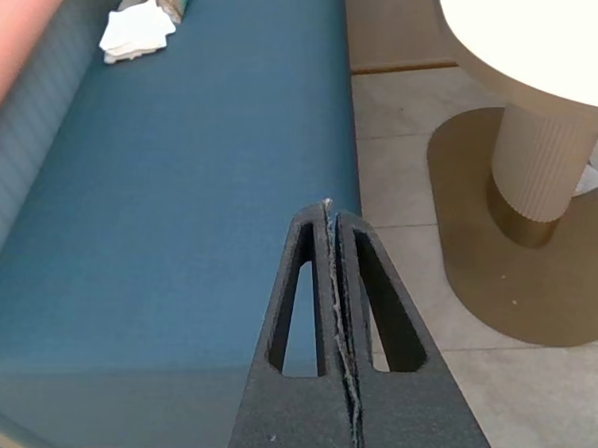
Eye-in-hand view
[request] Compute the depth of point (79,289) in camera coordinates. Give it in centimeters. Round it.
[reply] Roughly 65 cm.
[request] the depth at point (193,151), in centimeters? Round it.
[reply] Point (193,151) sits about 81 cm away.
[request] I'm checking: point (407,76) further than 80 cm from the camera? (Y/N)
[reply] Y
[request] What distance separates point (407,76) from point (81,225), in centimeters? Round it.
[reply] 111 cm or so.
